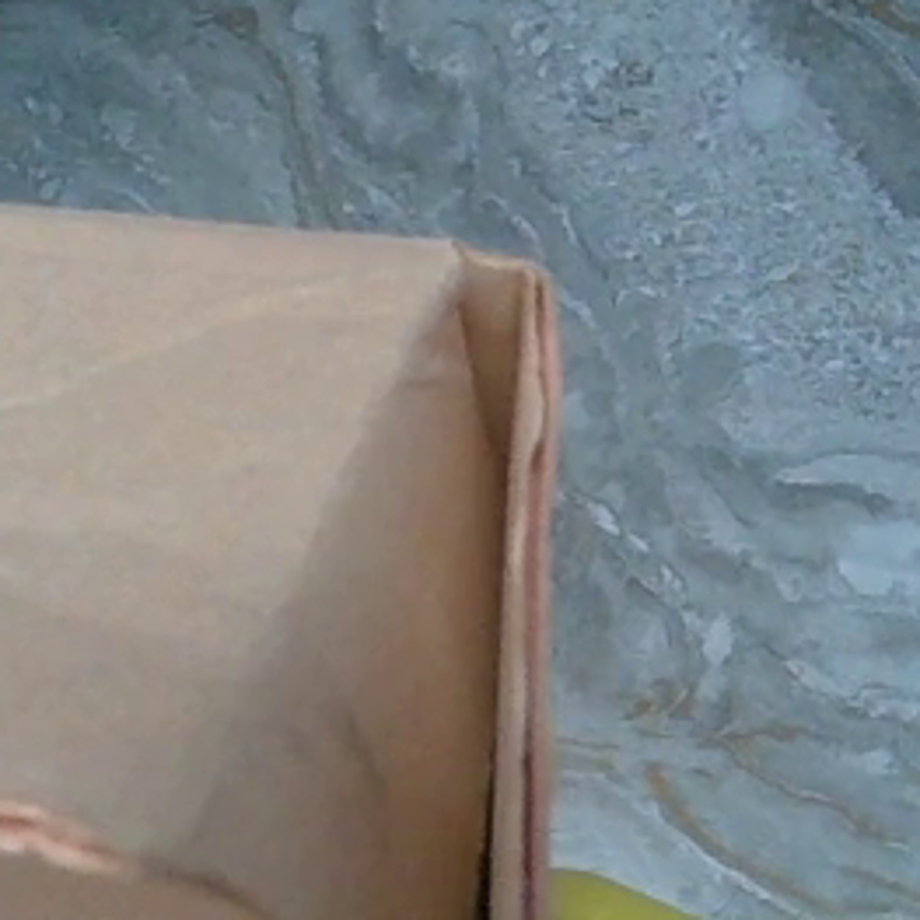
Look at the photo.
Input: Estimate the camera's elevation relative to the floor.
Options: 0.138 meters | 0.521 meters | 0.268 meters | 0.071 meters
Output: 0.268 meters
